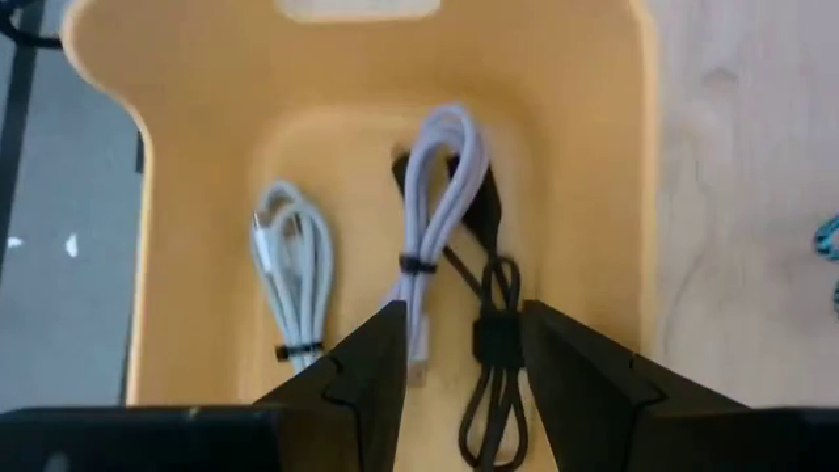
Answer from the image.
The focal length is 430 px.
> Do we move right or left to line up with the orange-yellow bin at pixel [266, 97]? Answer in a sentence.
The side of the gripper that the orange-yellow bin at pixel [266, 97] is on is the left.
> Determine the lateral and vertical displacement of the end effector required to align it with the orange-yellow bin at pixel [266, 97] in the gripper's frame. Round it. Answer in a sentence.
The sideways and vertical offset from the gripper's axis to the orange-yellow bin at pixel [266, 97] is 3 inches to the left and 2 inches up.
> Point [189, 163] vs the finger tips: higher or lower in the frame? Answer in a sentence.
Point [189, 163] is higher in the frame.
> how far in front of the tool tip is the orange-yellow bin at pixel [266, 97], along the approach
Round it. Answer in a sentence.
In the pointing direction, the distance still to close between the jaws and the orange-yellow bin at pixel [266, 97] is 3 inches.
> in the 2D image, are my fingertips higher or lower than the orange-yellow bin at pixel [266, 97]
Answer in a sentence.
In the 2D image, the fingertips appear lower than the orange-yellow bin at pixel [266, 97].
